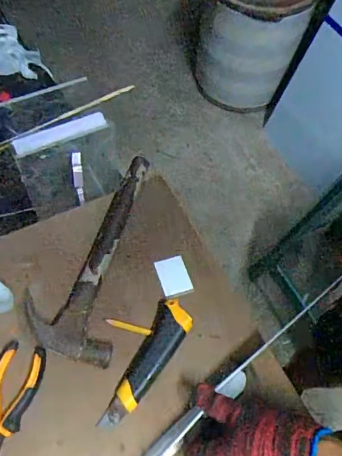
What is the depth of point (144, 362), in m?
0.469
